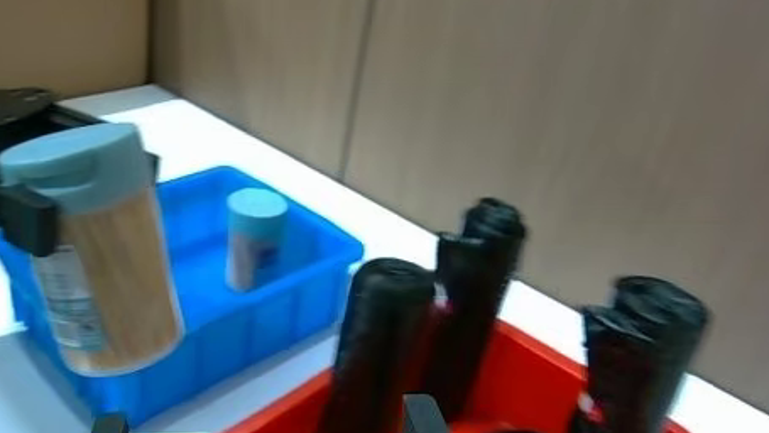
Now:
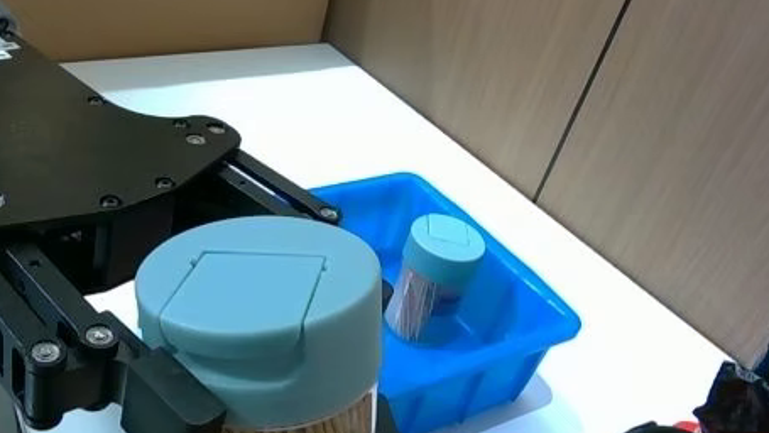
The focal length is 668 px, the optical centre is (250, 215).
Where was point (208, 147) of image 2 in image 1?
[38, 102]
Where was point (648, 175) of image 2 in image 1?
[412, 141]
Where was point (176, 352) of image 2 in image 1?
[26, 184]
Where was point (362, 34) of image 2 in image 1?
[180, 70]
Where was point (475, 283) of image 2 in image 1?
[286, 235]
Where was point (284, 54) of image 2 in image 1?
[116, 97]
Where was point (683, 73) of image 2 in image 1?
[418, 59]
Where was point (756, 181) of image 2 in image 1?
[480, 129]
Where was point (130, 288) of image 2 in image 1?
[2, 295]
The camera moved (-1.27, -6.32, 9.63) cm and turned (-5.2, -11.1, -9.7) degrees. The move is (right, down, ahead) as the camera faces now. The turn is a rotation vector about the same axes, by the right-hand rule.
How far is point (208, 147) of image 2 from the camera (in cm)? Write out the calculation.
Match in image 1: (38, 102)
Lens distortion: small
Corrected for the turn = (38, 102) rotated by (5.2, 11.1, 9.7) degrees = (197, 21)
Shift in y = 21 − 147 = -126 px
Pixels from centre = 21 − 215 = -194 px
Depth = (focal length × move down − pixels from centre × move ahead) ÷ shift = (668 × (-6.32) − (-194) × 9.63) ÷ (-126) = (-4221.76 − (-1868.22)) ÷ (-126) = -2353.54 ÷ (-126) = 18.7 cm
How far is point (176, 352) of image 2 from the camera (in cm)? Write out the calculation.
Match in image 1: (26, 184)
Lens distortion: small
Corrected for the turn = (26, 184) rotated by (5.2, 11.1, 9.7) degrees = (174, 100)
Shift in y = 100 − 352 = -252 px
Pixels from centre = 100 − 215 = -115 px
Depth = (focal length × move down − pixels from centre × move ahead) ÷ shift = (668 × (-6.32) − (-115) × 9.63) ÷ (-252) = (-4221.76 − (-1107.45)) ÷ (-252) = -3114.31 ÷ (-252) = 12.4 cm
